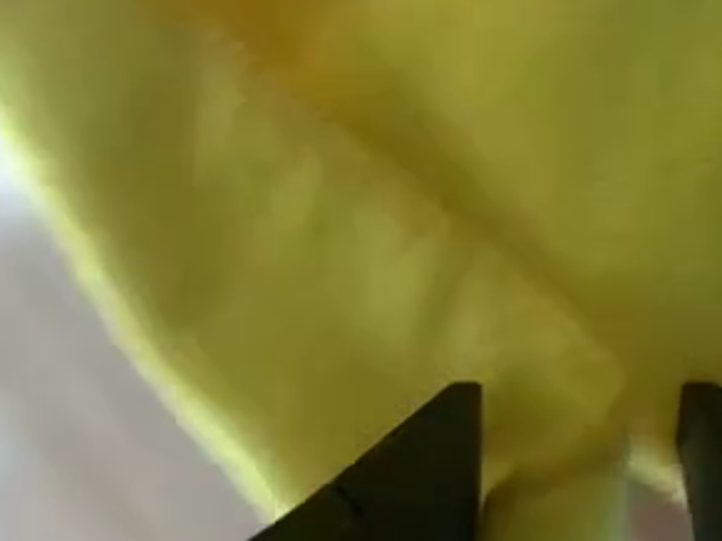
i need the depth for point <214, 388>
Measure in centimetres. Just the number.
17
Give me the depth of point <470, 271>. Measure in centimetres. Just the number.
13
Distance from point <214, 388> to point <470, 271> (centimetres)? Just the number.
6
